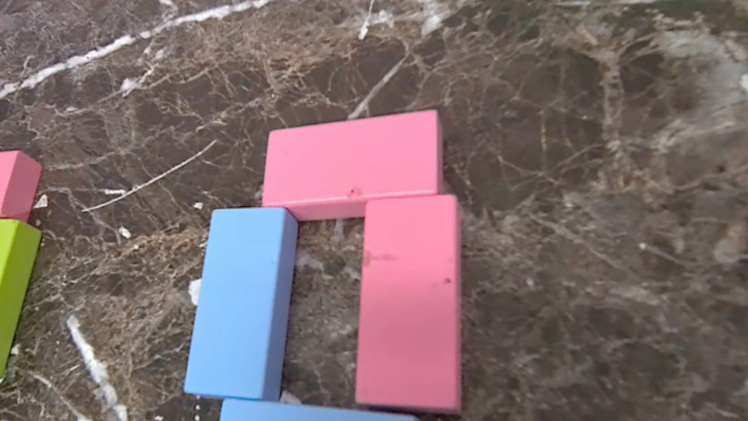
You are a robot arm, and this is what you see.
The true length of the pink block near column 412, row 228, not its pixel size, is 6.0 centimeters.
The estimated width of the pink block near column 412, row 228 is 2.9 centimeters.
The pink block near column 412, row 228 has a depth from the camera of 17.9 centimeters.
